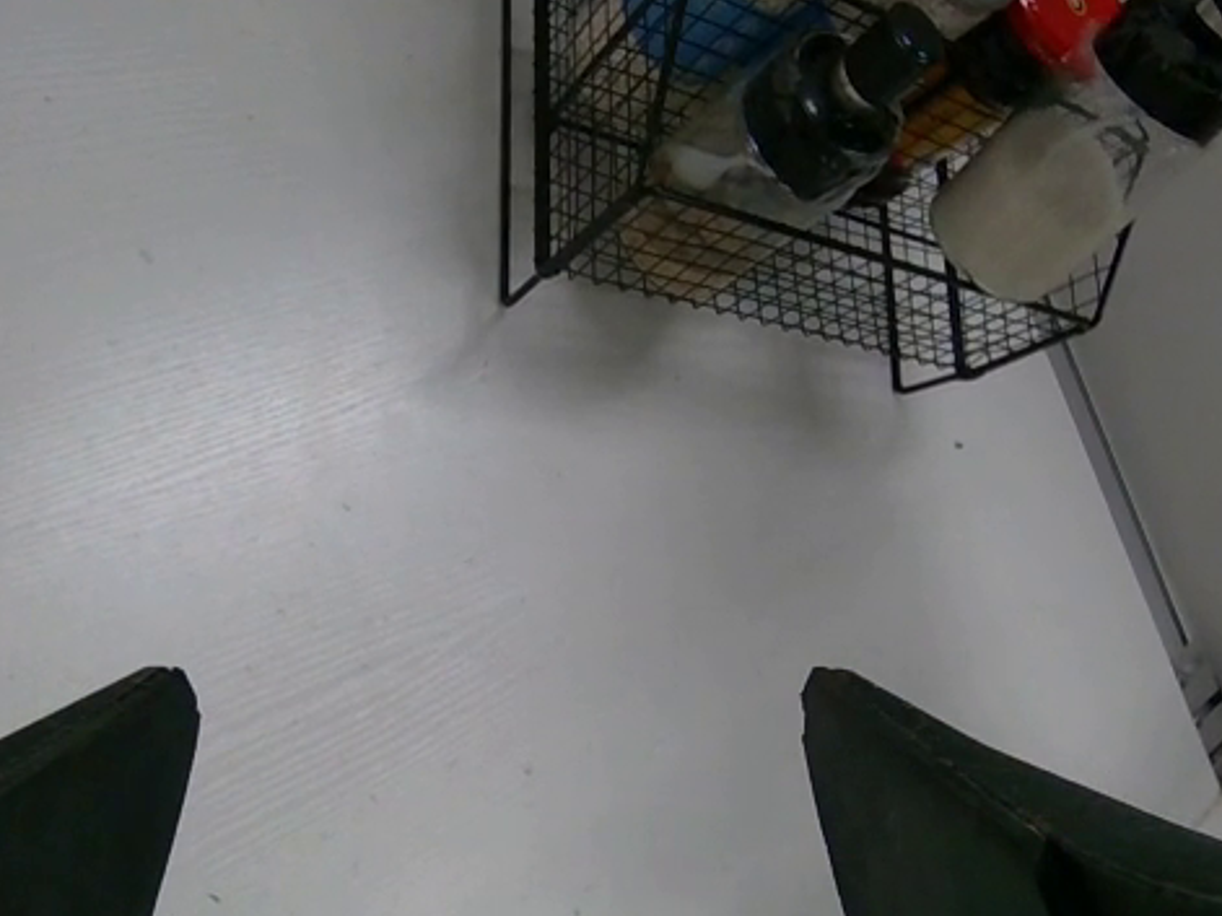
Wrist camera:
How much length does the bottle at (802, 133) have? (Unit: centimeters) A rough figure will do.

Maybe 14 centimeters.

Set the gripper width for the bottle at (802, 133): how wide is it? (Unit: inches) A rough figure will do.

Approximately 2 inches.

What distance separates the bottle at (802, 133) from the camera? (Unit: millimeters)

That's 358 millimeters.

